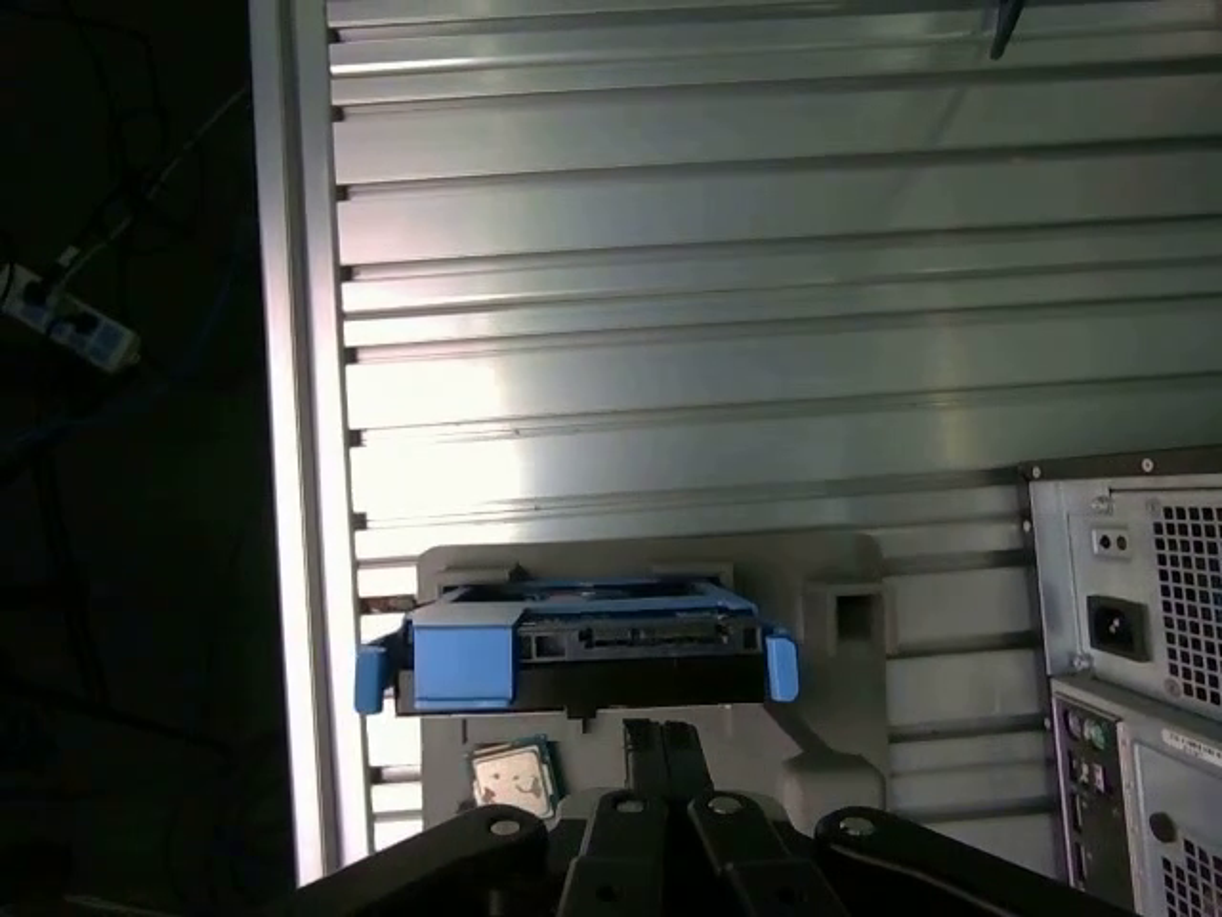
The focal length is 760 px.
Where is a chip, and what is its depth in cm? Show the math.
Position in the image: (512, 774)
Opposite edges: (471, 781), (559, 775)
Span in pixels = sqrt((559 - 471)**2 + (781 - 775)**2) = 88 px
Physical span ~ 3.9 cm
Depth = focal length * physical span / span in pixels = 760 * 3.9 / 88 = 33.7 cm
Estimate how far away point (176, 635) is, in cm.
112.0
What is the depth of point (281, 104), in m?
0.360
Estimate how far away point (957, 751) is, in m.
0.359
